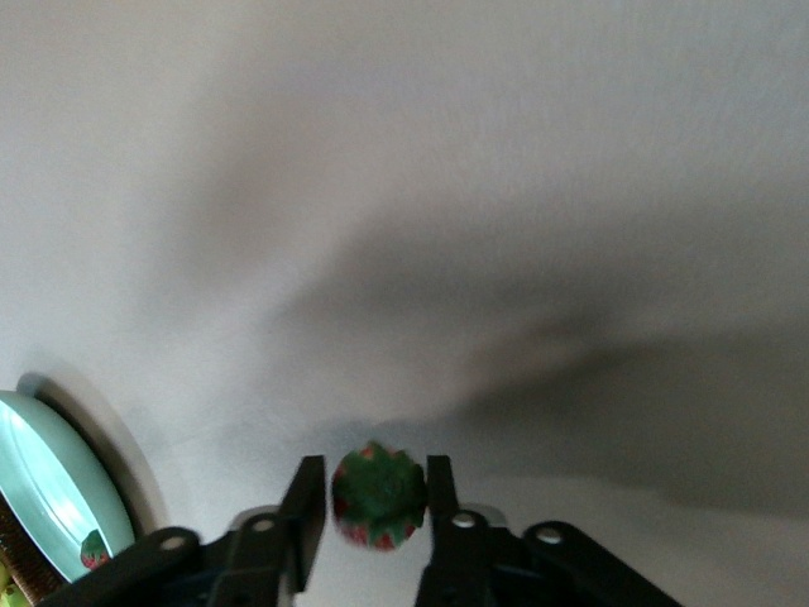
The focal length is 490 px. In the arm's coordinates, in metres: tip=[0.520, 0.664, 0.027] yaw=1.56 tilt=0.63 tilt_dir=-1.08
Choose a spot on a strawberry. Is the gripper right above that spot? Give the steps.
Strawberry: pixel (376, 497)
Spot straight below the gripper: (375, 483)
Error right in the picture: about 0.012 m
Error up in the picture: about 0.013 m (measured parallel to the ground, though from here the point appears below the landing spot)
Picture right, in the arm's axes = (cos(yaw), sin(yaw)) = (cos(1.56), sin(1.56)) = (0.011, 1.000)
Picture up, in the arm's axes = (-sin(yaw), cos(yaw)) = (-1.000, 0.011)
Move = error right * picture right + error up * picture up = 0.012 * (0.011, 1.000) + 0.013 * (-1.000, 0.011) = (-0.013, 0.012) m
Goal = tip + move = (0.520, 0.664) + (-0.013, 0.012) = (0.507, 0.676) m
Distance to move = sqrt((-0.013)^2 + 0.012^2) = 0.018 m
Lined up (within 0.02 m)? 0.018 < 0.02, so yes
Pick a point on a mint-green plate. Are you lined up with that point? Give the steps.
Mint-green plate: pixel (51, 487)
Spot straight below the gripper: (375, 483)
Error right in the picture: about -0.350 m
Error up in the picture: about -0.182 m
Picture right, in the arm's axes = (cos(yaw), sin(yaw)) = (cos(1.56), sin(1.56)) = (0.011, 1.000)
Picture up, in the arm's axes = (-sin(yaw), cos(yaw)) = (-1.000, 0.011)
Move = error right * picture right + error up * picture up = -0.350 * (0.011, 1.000) + (-0.182) * (-1.000, 0.011) = (0.178, -0.352) m
Goal = tip + move = (0.520, 0.664) + (0.178, -0.352) = (0.698, 0.312) m
Distance to move = sqrt(0.178^2 + (-0.352)^2) = 0.394 m
Lined up (within 0.02 m)? 0.394 >= 0.02, so no
